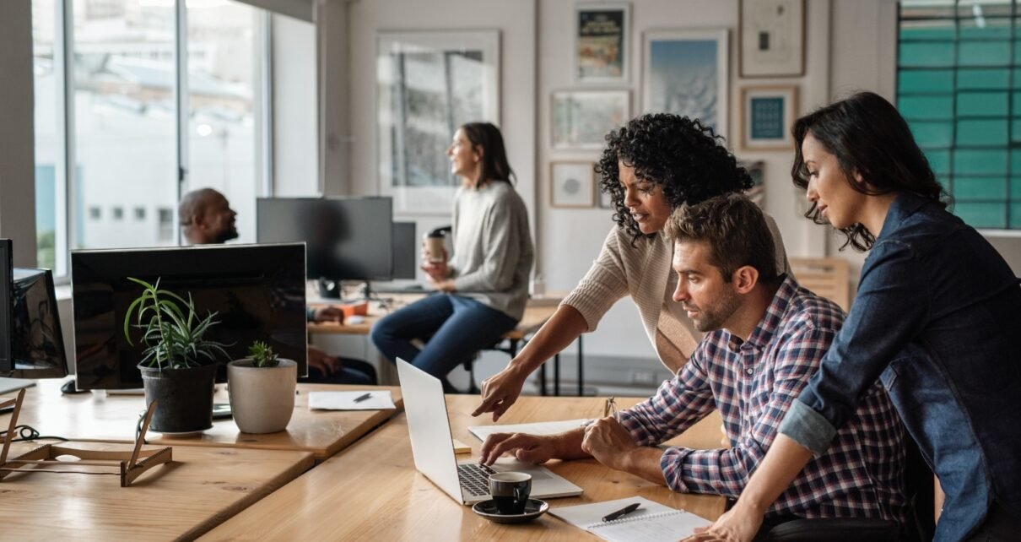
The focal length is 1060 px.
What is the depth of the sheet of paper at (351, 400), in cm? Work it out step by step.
Endpoints: (307, 401), (392, 400)
Physical size ≈ 21.3 cm
Size in pixels = √((392 - 307)² + (401 - 400)²) = 85 px
Distance from the camera = focal length · physical size / size in pixels = 1060 · 21.3 / 85 = 265.6 cm
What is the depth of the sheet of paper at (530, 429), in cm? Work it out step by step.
Endpoints: (468, 428), (592, 420)
Physical size ≈ 27.9 cm
Size in pixels = √((592 - 468)² + (428 - 420)²) = 124 px
Distance from the camera = focal length · physical size / size in pixels = 1060 · 27.9 / 124 = 238.5 cm
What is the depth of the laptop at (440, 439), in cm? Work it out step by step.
Endpoints: (397, 360), (581, 493)
Physical size ≈ 41.0 cm
Size in pixels = √((581 - 397)² + (493 - 360)²) = 227 px
Distance from the camera = focal length · physical size / size in pixels = 1060 · 41.0 / 227 = 191.5 cm
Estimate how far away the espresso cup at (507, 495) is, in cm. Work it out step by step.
Endpoints: (488, 487), (531, 487)
Physical size ≈ 7.1 cm
Size in pixels = 531 - 488 = 43 px
Distance from the camera = focal length · physical size / size in pixels = 1060 · 7.1 / 43 = 175.0 cm
